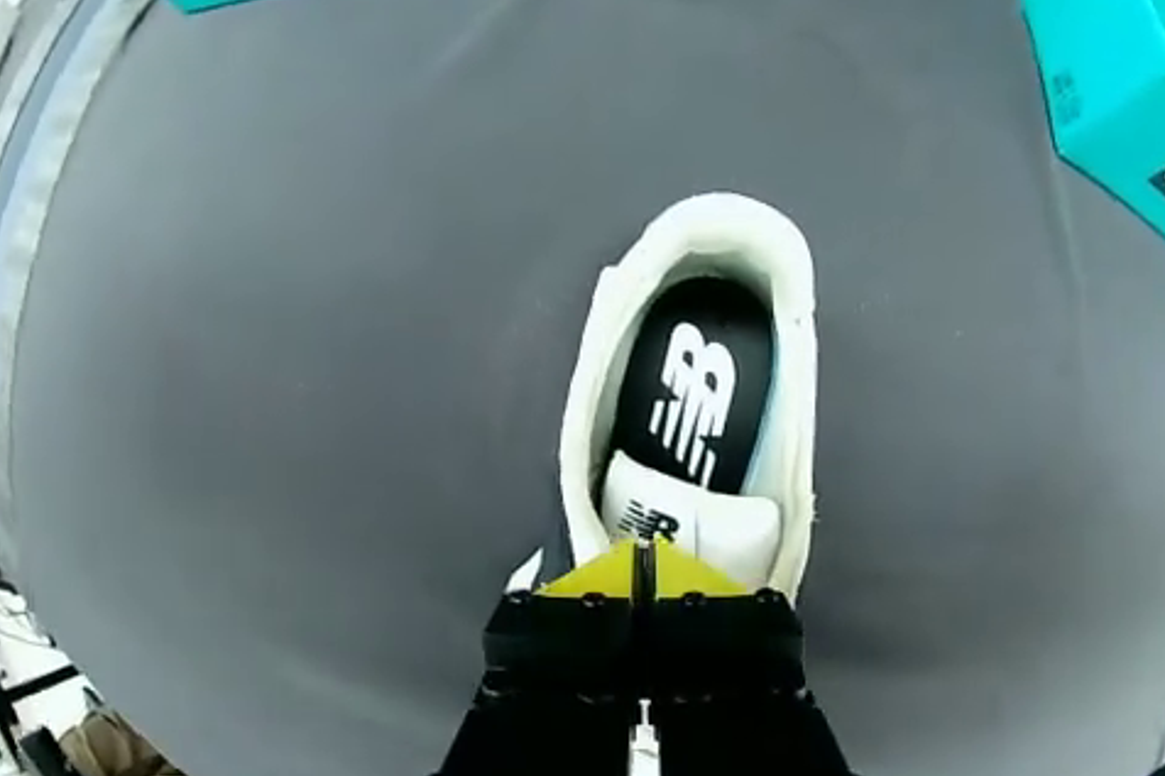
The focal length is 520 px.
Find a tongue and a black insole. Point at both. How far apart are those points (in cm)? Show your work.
Tongue: pixel (733, 532), depth ~ 13.1 cm
Black insole: pixel (715, 429), depth ~ 17.9 cm
Difference in the image plane ~ 2.1 cm
Depth difference = 17.9 - 13.1 = 4.8 cm
Distance = sqrt(difference in the image plane**2 + depth difference**2) = sqrt(2.1**2 + 4.8**2) = 5.2 cm
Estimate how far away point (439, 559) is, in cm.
22.2
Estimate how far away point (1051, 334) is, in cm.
25.9
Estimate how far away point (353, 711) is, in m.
0.206
